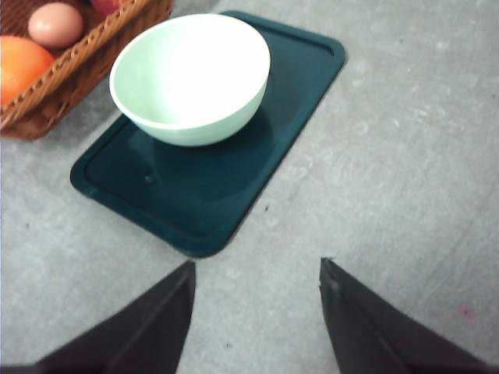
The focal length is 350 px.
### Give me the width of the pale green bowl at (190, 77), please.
About 0.128 meters

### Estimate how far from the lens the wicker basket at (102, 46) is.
About 0.347 meters

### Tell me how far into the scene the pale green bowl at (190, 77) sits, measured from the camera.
About 0.349 meters

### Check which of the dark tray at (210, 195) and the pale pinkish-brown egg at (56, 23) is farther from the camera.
The pale pinkish-brown egg

